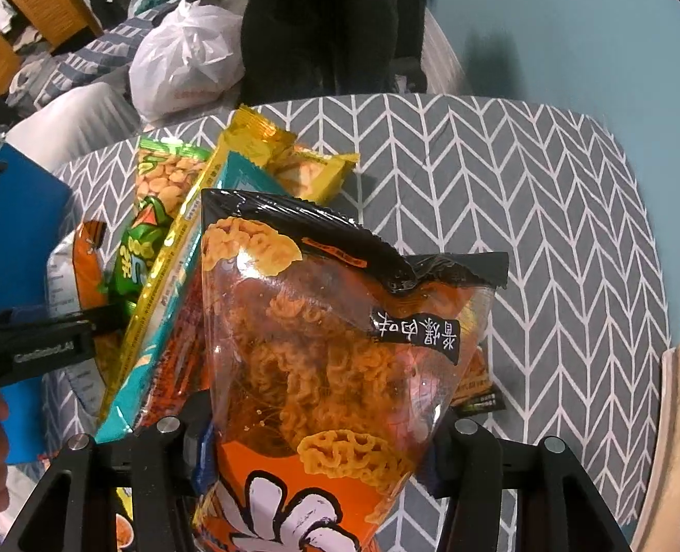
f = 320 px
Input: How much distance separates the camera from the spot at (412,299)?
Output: Approximately 8.1 cm
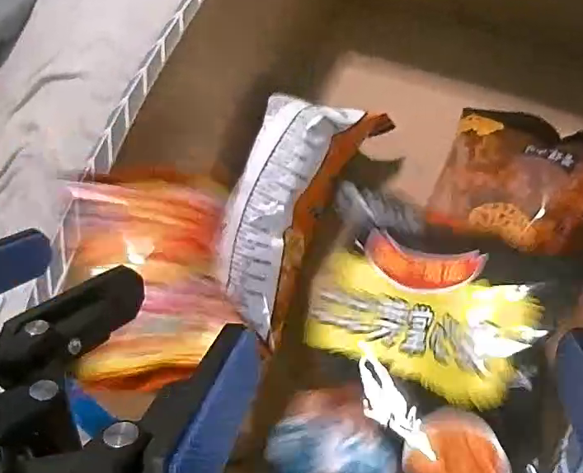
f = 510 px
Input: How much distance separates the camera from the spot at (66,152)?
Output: Approximately 81.2 cm
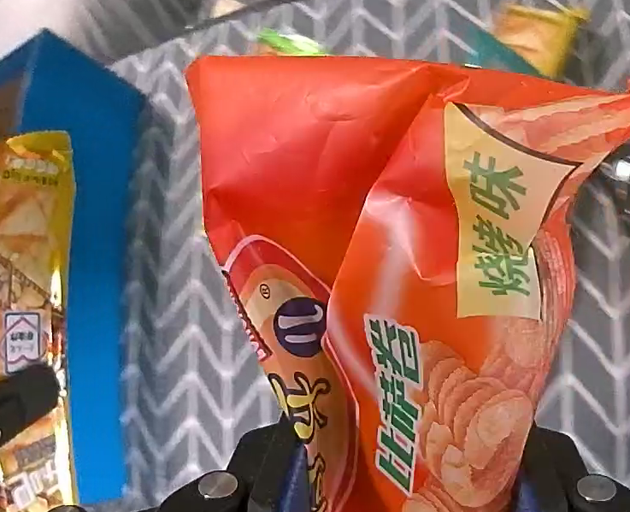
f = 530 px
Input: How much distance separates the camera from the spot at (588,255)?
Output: Approximately 23.1 cm
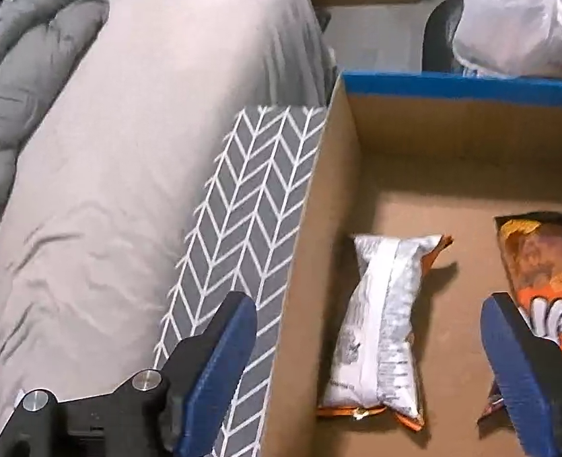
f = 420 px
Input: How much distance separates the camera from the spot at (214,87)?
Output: Approximately 84.3 cm
